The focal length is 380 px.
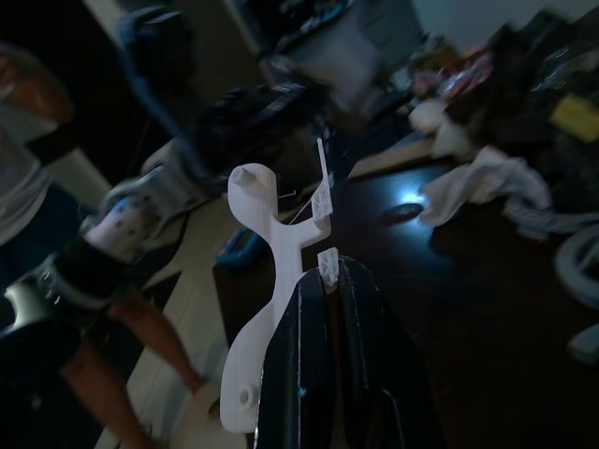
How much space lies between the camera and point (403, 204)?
0.424 meters

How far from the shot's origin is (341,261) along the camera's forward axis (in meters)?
0.104

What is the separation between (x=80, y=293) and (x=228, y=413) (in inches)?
9.61

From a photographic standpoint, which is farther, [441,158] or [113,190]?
[441,158]

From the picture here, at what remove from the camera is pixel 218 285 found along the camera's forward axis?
0.464 metres

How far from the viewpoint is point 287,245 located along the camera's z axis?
0.137 metres

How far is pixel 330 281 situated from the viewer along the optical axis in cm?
10.2

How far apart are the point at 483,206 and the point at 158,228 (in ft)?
0.919

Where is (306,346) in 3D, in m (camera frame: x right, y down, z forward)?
(0.001, 0.024, 0.070)

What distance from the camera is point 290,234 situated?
14.0 cm

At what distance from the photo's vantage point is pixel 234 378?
0.372 feet

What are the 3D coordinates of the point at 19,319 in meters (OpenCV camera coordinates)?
(-0.203, 0.072, 0.274)

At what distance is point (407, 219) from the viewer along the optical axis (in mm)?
389

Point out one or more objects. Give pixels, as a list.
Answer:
- person [37,188]

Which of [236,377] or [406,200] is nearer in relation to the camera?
[236,377]

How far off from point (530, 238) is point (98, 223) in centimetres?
32.7

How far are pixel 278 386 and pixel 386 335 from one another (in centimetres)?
2.3

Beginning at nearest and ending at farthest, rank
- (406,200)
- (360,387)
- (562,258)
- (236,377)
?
1. (360,387)
2. (236,377)
3. (562,258)
4. (406,200)
